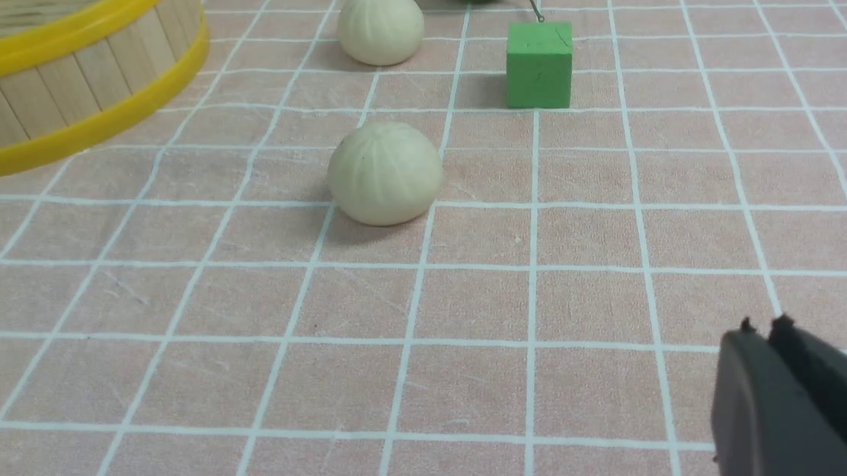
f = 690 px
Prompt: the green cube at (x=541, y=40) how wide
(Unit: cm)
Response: 4

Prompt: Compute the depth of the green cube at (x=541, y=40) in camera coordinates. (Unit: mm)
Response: 386

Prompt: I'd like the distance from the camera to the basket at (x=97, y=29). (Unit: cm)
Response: 37

